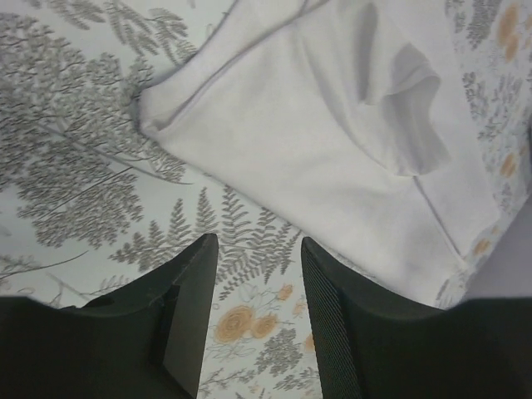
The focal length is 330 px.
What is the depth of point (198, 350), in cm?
11.0
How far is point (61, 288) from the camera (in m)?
0.18
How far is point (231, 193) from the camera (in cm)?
22.6
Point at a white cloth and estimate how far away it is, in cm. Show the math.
Location: (311, 122)
Opposite edges: (282, 216), (397, 29)
Span in pixels = sqrt((397 - 282)**2 + (216 - 29)**2) = 220 px
Physical span ~ 17.5 cm
Depth = focal length * physical span / span in pixels = 330 * 17.5 / 220 = 26.2 cm
